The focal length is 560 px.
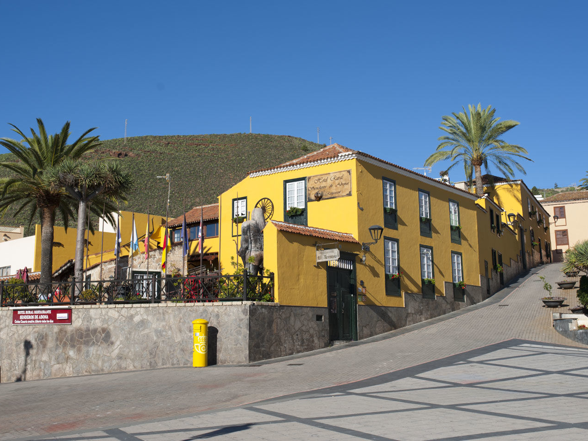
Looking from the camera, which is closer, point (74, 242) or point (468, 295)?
point (468, 295)

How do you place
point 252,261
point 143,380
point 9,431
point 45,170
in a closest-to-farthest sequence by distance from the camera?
point 9,431, point 143,380, point 252,261, point 45,170

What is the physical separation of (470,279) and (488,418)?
20.8 meters

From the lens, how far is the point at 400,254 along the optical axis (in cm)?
2344

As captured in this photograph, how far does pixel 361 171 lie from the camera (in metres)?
21.9

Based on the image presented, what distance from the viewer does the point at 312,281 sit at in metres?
18.7

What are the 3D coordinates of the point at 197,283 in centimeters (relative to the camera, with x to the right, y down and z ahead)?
(-306, 200, 1748)

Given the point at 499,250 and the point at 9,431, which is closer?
the point at 9,431

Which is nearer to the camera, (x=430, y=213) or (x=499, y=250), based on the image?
(x=430, y=213)

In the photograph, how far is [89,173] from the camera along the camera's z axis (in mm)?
20643

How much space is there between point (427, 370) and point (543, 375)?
8.28 ft

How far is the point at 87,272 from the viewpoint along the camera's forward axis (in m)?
31.0

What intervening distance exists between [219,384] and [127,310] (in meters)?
6.15

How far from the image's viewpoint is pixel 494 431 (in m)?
7.62

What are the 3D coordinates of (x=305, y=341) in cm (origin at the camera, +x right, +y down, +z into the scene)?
(37, 394, 1809)

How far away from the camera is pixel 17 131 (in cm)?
2364

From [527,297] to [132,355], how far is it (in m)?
19.7

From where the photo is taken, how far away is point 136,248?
2964 cm

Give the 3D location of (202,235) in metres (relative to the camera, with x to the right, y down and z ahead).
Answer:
(-4.45, 0.70, 26.84)

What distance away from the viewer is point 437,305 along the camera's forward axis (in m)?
25.0

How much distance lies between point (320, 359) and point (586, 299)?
35.2 ft

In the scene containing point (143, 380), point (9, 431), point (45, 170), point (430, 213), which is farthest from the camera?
point (430, 213)

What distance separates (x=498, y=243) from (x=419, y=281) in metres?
12.1
